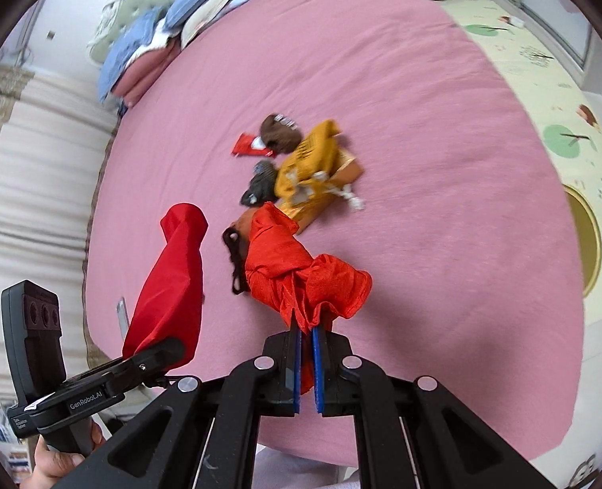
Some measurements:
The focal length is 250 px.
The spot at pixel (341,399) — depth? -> 6.4cm
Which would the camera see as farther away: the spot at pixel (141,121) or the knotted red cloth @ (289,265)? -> The spot at pixel (141,121)
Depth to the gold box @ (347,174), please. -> 28.6cm
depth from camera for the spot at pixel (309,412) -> 27.0cm
